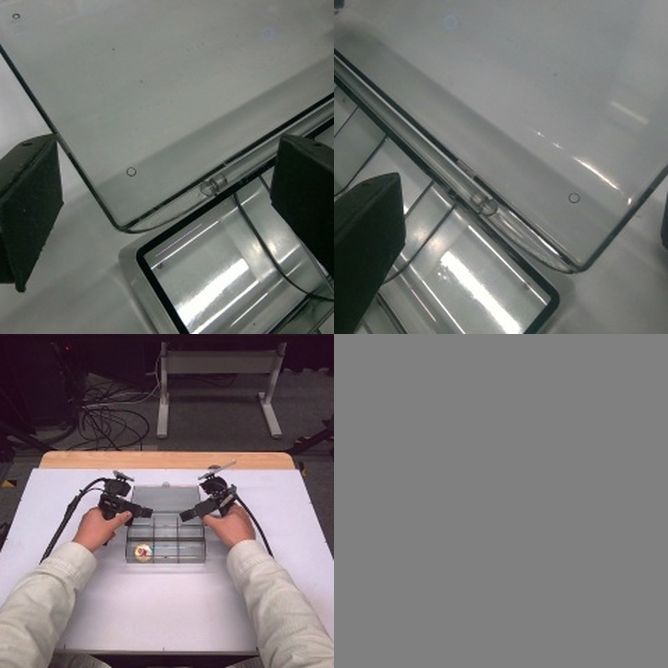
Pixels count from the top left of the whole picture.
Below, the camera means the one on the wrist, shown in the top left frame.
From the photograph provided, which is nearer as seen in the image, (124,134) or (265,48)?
(124,134)

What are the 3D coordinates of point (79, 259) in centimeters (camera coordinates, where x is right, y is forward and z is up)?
(-3.4, 11.7, -3.6)

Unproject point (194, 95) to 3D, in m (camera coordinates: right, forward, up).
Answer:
(0.013, 0.154, 0.036)

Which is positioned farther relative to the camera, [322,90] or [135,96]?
[322,90]

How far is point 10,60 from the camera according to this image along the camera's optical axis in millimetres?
127

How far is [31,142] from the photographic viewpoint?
9.1 centimetres

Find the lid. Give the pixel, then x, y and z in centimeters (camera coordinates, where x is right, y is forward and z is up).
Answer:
[184,77], at (0.8, 15.5, 4.6)

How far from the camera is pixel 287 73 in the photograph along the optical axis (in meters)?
0.18

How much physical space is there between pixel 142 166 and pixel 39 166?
59mm

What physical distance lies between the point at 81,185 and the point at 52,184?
0.03m

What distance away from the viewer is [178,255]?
12.8cm

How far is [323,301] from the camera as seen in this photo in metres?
0.14

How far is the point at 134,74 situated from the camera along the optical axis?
5.73 inches

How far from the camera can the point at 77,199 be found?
122mm

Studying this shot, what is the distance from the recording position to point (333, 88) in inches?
7.36

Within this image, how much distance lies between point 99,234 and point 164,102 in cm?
6.9

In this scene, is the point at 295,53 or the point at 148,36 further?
the point at 295,53

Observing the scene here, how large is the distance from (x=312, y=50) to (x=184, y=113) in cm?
10.1
